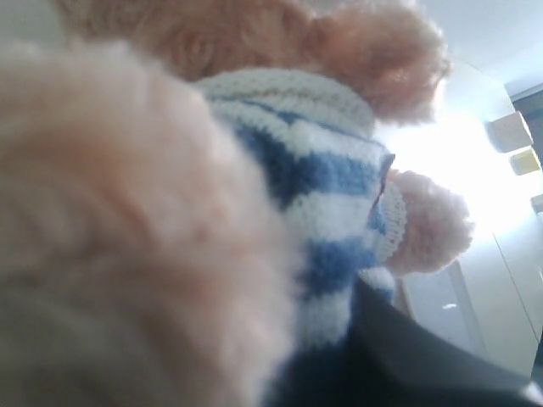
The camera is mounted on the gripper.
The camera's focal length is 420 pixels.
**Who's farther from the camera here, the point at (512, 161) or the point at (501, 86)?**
The point at (501, 86).

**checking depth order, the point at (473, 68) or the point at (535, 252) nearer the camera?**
The point at (535, 252).

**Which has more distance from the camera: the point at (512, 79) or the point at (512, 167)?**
The point at (512, 79).

